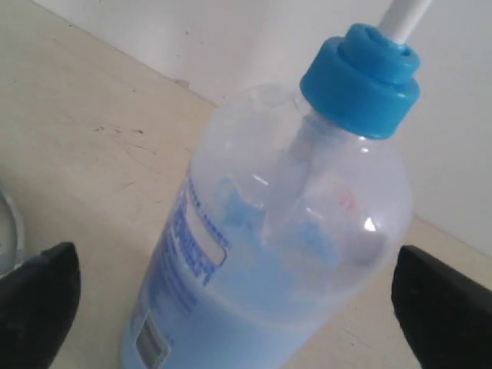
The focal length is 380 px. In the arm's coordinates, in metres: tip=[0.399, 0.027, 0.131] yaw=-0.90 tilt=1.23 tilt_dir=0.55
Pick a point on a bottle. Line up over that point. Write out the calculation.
Bottle: pixel (284, 231)
Where the gripper would land: (242, 269)
Offset right in the image ≈ 0.008 m
Offset up in the image ≈ 0.005 m
Image right, in the arm's axes = (cos(yaw), sin(yaw)) = (cos(-0.90), sin(-0.90)) = (0.622, -0.783)
Image up, in the arm's axes = (-sin(yaw), cos(yaw)) = (0.783, 0.622)
Move = offset right · image right + offset up · image up = 0.008 · (0.622, -0.783) + 0.005 · (0.783, 0.622) = (0.009, -0.003) m
New position = tip + move = (0.399, 0.027) + (0.009, -0.003) = (0.408, 0.024) m
Distance to move = √(0.009² + (-0.003)²) = 0.009 m
Lined up already (within 0.02 m)? 0.009 < 0.02, so yes
